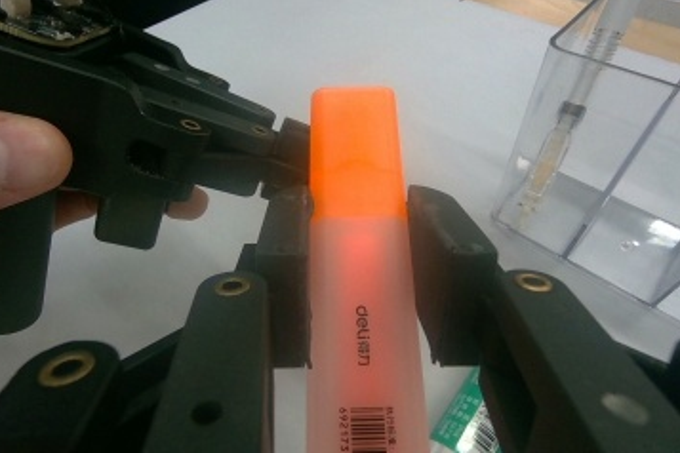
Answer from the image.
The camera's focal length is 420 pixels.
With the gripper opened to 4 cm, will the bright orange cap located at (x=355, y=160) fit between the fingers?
Yes
